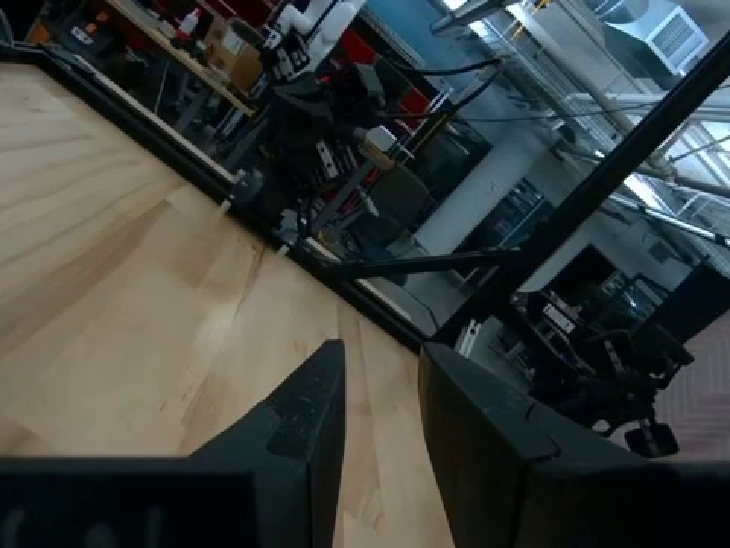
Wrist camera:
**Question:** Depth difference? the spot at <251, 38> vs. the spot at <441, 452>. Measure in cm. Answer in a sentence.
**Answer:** The spot at <251, 38> is 320.5 centimetres farther back.

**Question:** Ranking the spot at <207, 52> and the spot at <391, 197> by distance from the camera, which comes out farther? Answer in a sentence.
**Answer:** The more distant is the spot at <391, 197>.

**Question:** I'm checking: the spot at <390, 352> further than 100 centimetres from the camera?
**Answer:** No.

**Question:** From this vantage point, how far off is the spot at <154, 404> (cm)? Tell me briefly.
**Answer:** Roughly 32.4 centimetres from the viewpoint.

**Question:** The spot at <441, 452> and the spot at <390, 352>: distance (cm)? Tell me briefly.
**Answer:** Around 66.7 centimetres, point to point.

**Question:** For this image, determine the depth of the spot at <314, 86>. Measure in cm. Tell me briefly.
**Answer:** Roughly 59.2 centimetres.

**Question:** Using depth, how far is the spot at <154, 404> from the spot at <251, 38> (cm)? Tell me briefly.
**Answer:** Looks like 346.7 centimetres.

